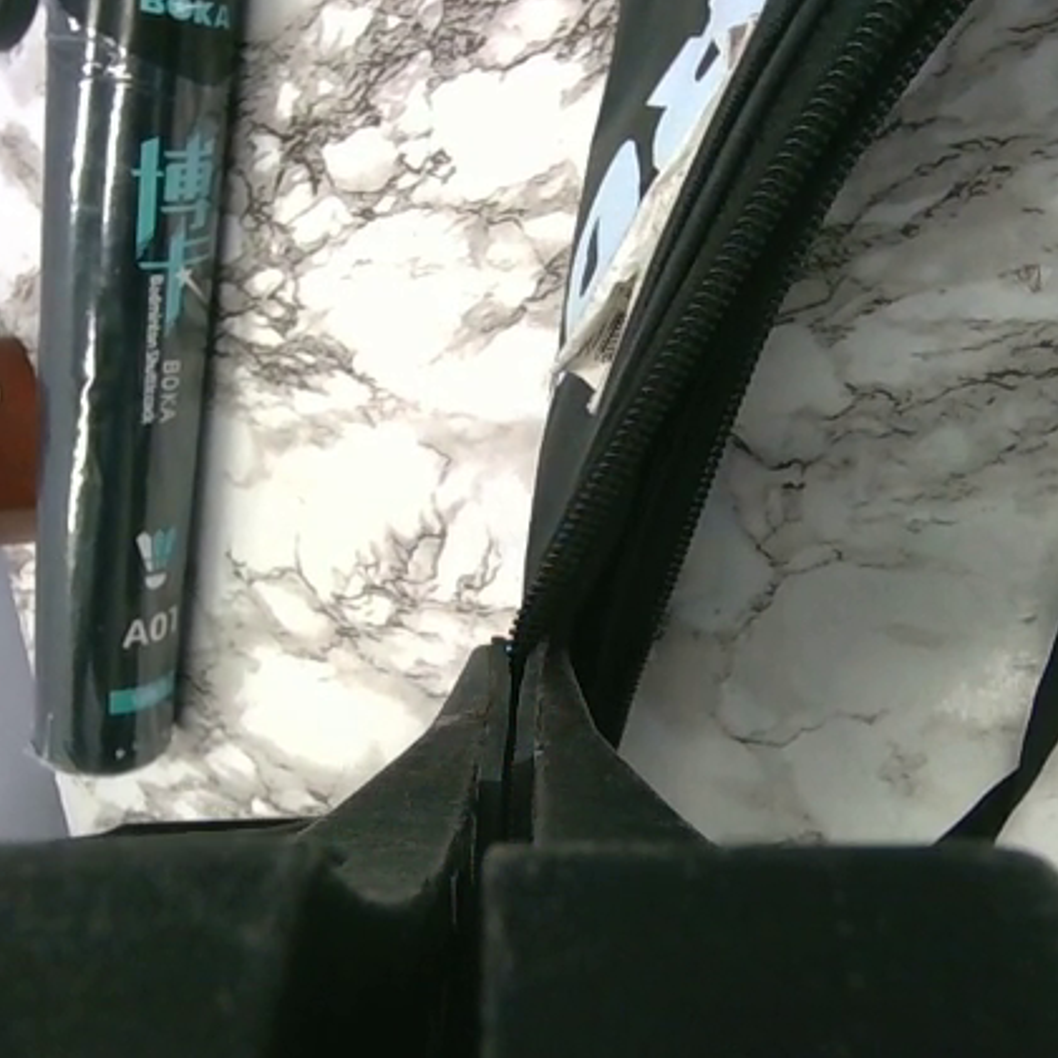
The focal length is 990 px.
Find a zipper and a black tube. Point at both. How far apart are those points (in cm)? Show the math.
Zipper: at (706, 406), depth: about 14.6 cm
Black tube: at (142, 3), depth: about 35.1 cm
Difference across the image: about 24.5 cm
Depth difference = 35.1 - 14.6 = 20.5 cm
Distance = sqrt(difference across the image^2 + depth difference^2) = sqrt(24.5^2 + 20.5^2) = 31.9 cm
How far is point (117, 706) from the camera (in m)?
0.479
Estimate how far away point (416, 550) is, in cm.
39.4
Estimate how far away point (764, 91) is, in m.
0.141
